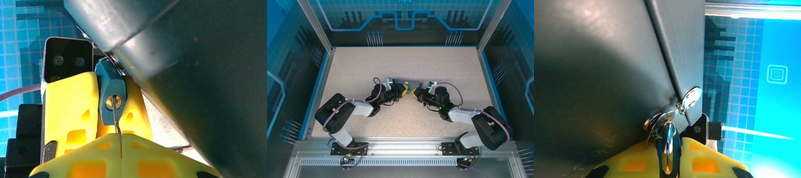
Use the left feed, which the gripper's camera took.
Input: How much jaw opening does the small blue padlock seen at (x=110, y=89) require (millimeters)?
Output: 12 mm.
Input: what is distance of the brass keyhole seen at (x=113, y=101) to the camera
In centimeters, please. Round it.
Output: 11 cm.
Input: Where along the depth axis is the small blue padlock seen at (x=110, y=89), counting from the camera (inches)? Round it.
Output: 4 in.
